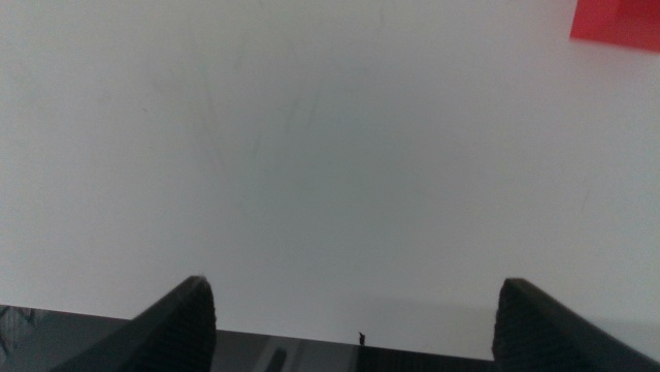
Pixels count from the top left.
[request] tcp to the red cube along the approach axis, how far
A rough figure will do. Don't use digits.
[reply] Fourteen centimetres
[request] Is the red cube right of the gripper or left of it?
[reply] Right
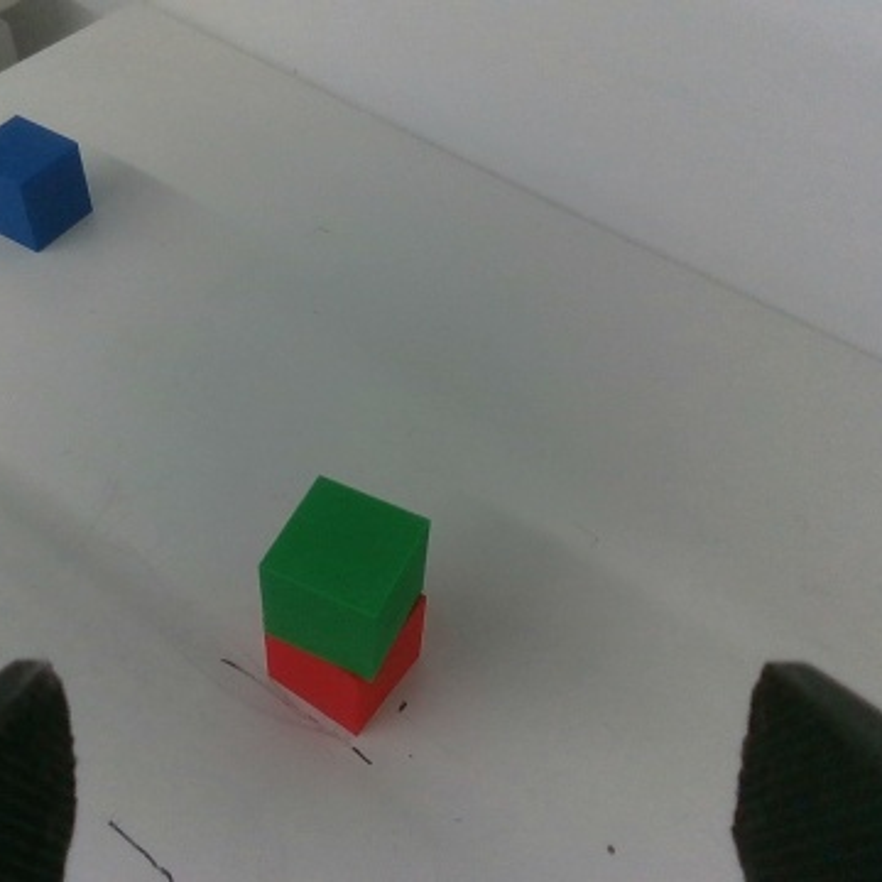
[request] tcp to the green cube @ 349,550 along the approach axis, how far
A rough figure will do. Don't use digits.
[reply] Twenty-eight centimetres
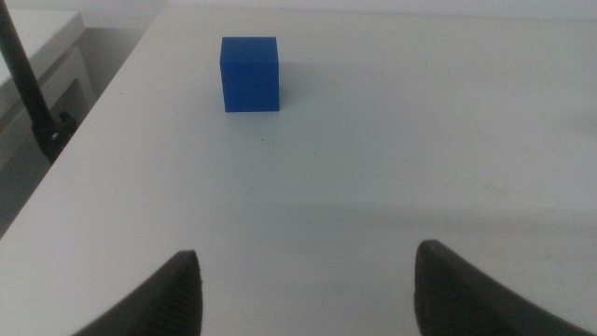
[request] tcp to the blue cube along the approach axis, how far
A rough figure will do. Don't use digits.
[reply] Twenty-seven centimetres
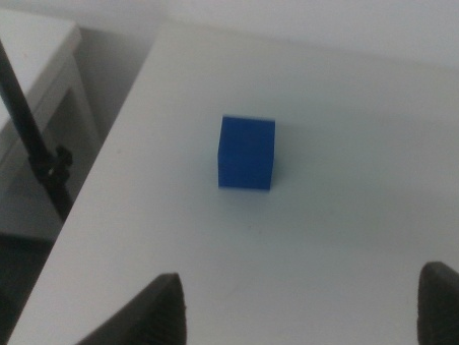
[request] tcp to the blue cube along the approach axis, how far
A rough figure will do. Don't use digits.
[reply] Thirty centimetres
